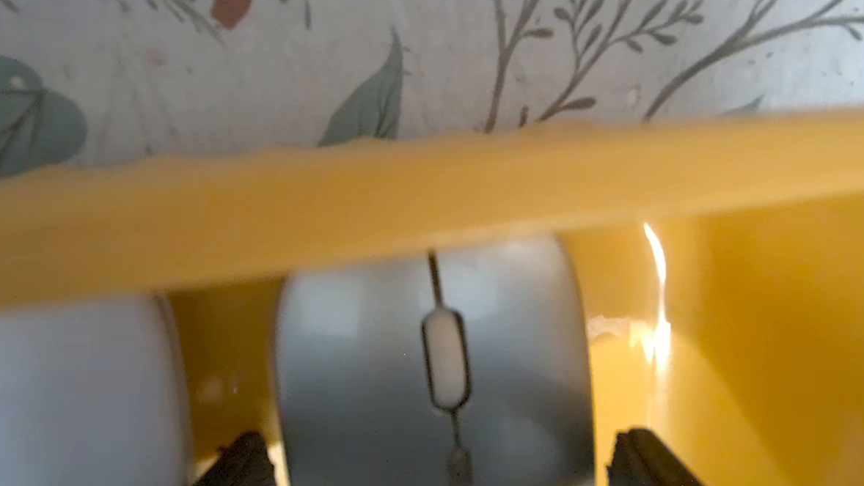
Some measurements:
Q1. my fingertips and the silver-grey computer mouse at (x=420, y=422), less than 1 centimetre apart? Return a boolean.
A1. False

